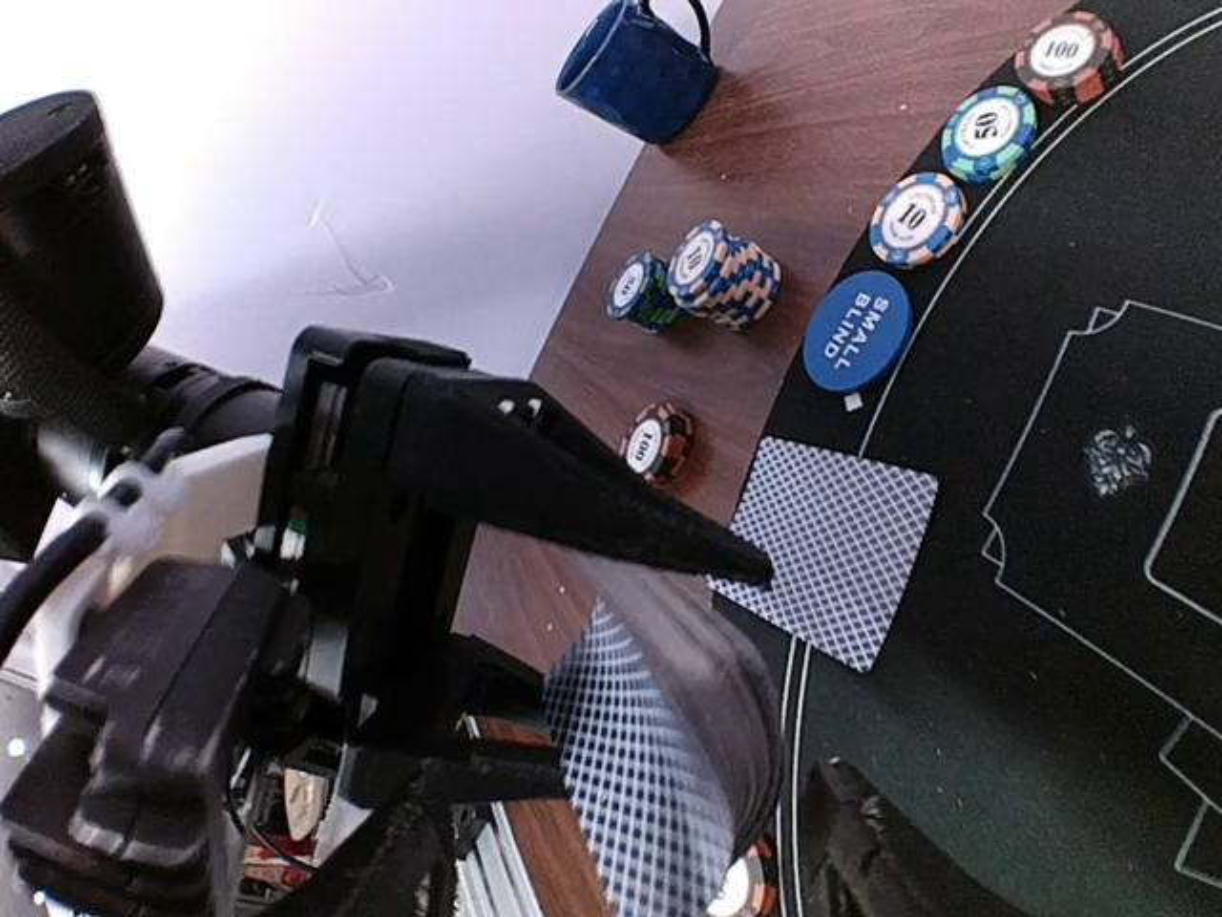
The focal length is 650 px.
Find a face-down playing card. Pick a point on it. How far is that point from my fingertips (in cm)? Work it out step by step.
Where the fingertips would meet: pixel (631, 800), depth ≈ 9.2 cm
Face-down playing card: pixel (837, 520), depth ≈ 20.6 cm
Forward = object depth - fingertip depth = 20.6 - 9.2 = 11.4 cm
Right of the fingertips ≈ 7.0 cm
Down from the fingertips ≈ -3.2 cm
Distance = √(forward² + right² + down²) = √(11.4² + 7.0² + (-3.2)²) = 13.8 cm
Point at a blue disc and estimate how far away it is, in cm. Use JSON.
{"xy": [860, 329], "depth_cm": 21.9}
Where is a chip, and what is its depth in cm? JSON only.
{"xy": [990, 128], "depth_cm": 18.4}
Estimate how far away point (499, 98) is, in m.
0.47
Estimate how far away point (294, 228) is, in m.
0.46
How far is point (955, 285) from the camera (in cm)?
19.1
